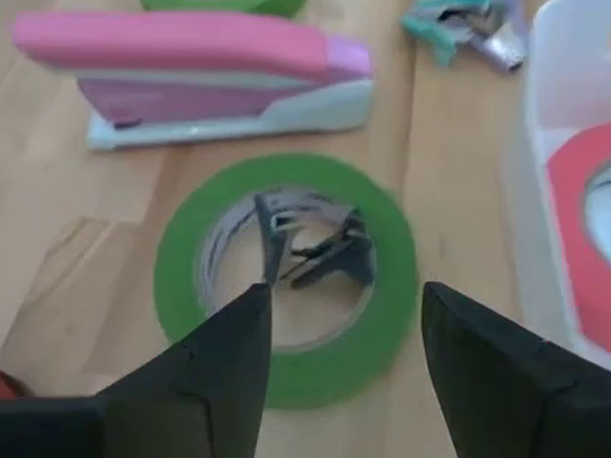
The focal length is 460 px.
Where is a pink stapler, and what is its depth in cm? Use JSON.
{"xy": [192, 77], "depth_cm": 23.0}
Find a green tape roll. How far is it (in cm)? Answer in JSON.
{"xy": [321, 374], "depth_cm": 18.2}
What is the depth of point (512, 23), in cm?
28.4
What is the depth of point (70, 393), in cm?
20.6
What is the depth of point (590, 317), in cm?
18.2
